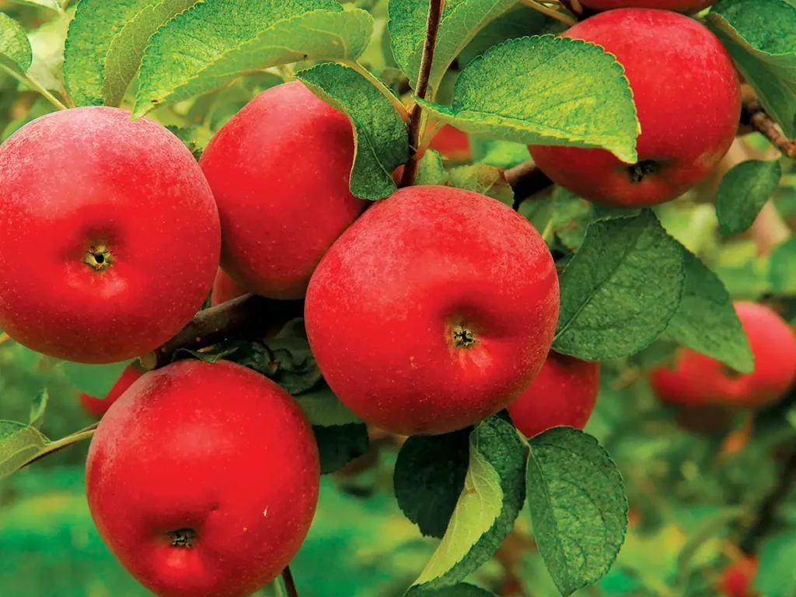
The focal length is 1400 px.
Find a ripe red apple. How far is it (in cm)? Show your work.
Location: (433, 310)
Edges: (333, 389), (533, 229)
Apparent size = sqrt((533 - 333)^2 + (389 - 229)^2) = 256 px
Actual size ≈ 7.5 cm
Distance from the camera = focal length * actual size / apparent size = 1400 * 7.5 / 256 = 41.0 cm
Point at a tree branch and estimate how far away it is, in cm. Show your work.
Location: (227, 325)
Edges: (141, 358), (300, 301)
Apparent size = sqrt((300 - 141)^2 + (358 - 301)^2) = 169 px
Actual size ≈ 5.8 cm
Distance from the camera = focal length * actual size / apparent size = 1400 * 5.8 / 169 = 48.0 cm
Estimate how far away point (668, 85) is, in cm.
46.3
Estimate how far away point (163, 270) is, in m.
0.412
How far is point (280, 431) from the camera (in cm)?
44.6
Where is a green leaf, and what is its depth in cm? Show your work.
Location: (546, 96)
Edges: (419, 100), (633, 105)
Apparent size = sqrt((633 - 419)^2 + (105 - 100)^2) = 214 px
Actual size ≈ 5.9 cm
Distance from the camera = focal length * actual size / apparent size = 1400 * 5.9 / 214 = 38.6 cm
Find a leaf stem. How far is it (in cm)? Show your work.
Location: (380, 89)
Edges: (345, 61), (408, 116)
Apparent size = sqrt((408 - 345)^2 + (116 - 61)^2) = 84 px
Actual size ≈ 2.5 cm
Distance from the camera = focal length * actual size / apparent size = 1400 * 2.5 / 84 = 41.7 cm
